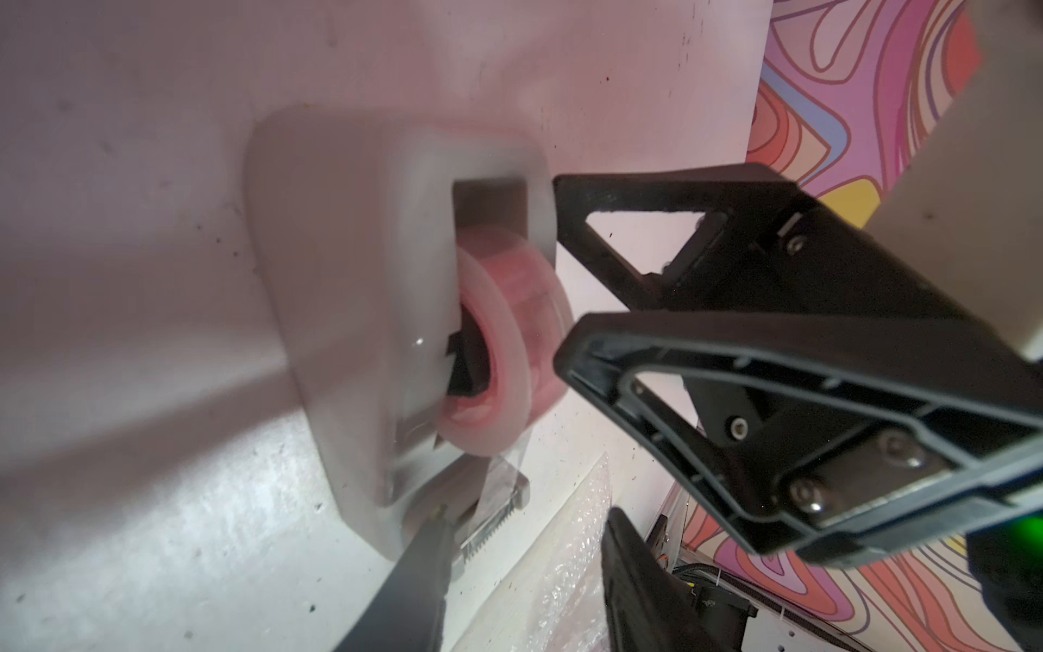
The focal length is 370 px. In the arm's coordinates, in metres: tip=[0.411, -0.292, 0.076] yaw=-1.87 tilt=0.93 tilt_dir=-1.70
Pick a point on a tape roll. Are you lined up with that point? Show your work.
Tape roll: at (512, 293)
Spot straight below the gripper: (454, 480)
Gap right in the image ~ -0.002 m
Gap up in the image ~ 0.059 m
Image right, in the arm's axes = (cos(yaw), sin(yaw)) = (cos(-1.87), sin(-1.87)) = (-0.295, -0.956)
Image up, in the arm's axes = (-sin(yaw), cos(yaw)) = (0.956, -0.295)
Move = gap right * image right + gap up * image up = -0.002 * (-0.295, -0.956) + 0.059 * (0.956, -0.295) = (0.057, -0.015) m
Target = tip + move = (0.411, -0.292) + (0.057, -0.015) = (0.468, -0.307) m
Length of the move = sqrt(0.057**2 + (-0.015)**2) = 0.059 m
Lined up (within 0.02 m)? 0.059 >= 0.02, so no
